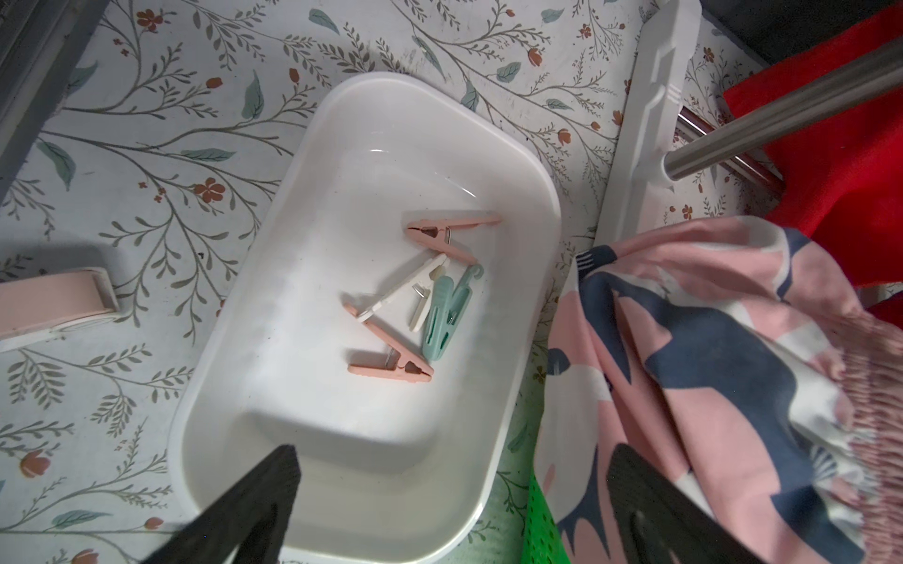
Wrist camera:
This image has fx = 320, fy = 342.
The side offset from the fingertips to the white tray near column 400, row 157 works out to 3.8 cm left.
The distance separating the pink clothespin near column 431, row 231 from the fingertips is 17.0 cm.
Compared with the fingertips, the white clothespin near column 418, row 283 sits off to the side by 2.4 cm left.
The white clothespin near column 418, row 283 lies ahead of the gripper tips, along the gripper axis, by 14.7 cm.
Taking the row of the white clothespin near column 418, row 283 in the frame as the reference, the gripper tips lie below it.
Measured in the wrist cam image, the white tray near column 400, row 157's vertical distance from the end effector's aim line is 5.8 cm up.
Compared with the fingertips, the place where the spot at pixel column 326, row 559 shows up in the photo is lower.
